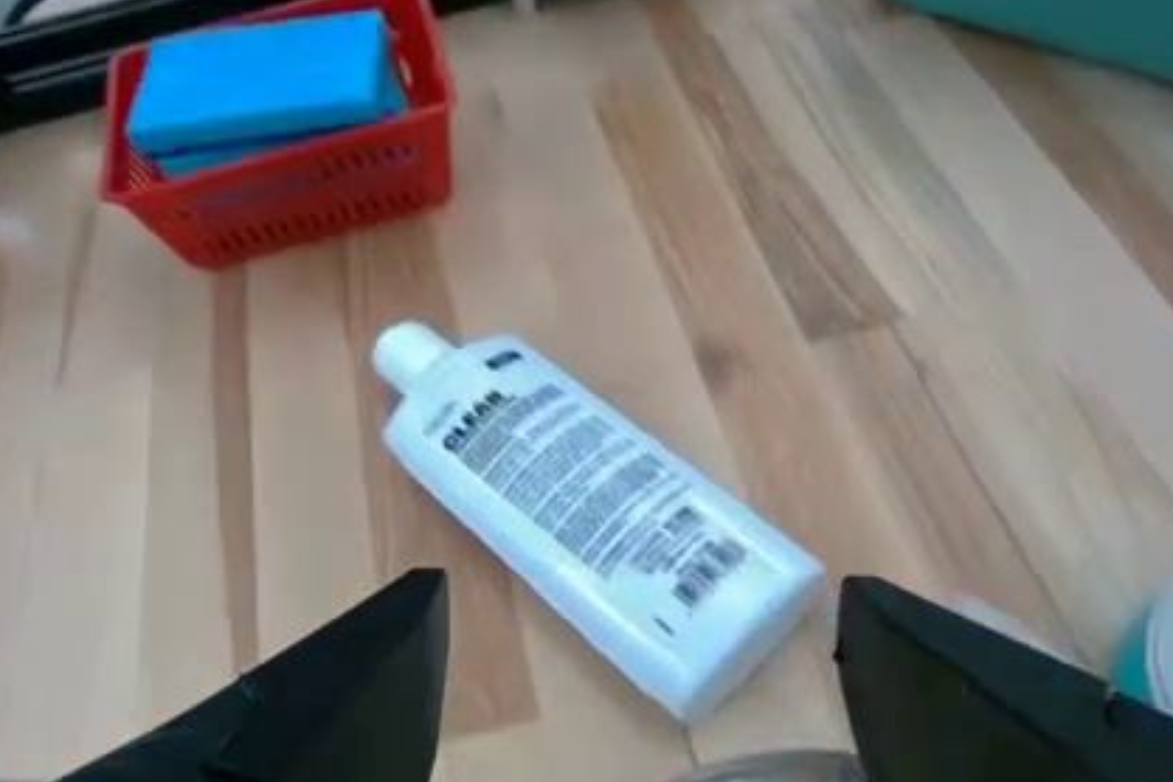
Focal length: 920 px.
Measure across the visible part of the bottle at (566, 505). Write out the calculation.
Physical size ≈ 6.4 cm
Edge pixels: (514, 573), (632, 422)
Apparent size = sqrt((632 - 514)^2 + (573 - 422)^2) = 192 px
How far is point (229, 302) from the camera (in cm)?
41.3
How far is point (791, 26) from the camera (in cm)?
46.7
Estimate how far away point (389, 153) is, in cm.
39.1
